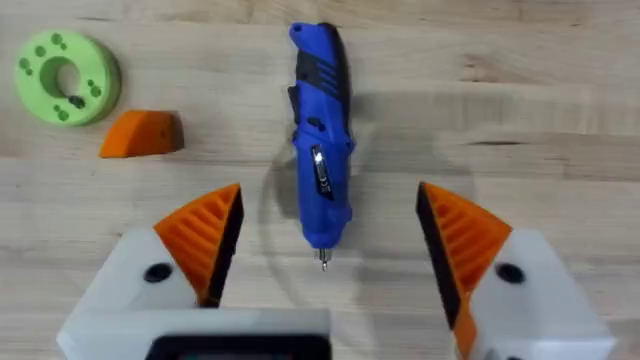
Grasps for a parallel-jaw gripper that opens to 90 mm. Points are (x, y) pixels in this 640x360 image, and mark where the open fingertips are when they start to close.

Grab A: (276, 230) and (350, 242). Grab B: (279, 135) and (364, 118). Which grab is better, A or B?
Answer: B

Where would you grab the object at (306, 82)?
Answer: [[283, 141], [364, 133]]

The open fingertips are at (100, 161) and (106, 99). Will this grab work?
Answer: No

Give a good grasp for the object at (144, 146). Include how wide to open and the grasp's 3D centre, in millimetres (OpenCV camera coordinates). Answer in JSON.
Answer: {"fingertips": [[128, 105], [129, 165]], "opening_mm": 50, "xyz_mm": [-162, -32, 303]}

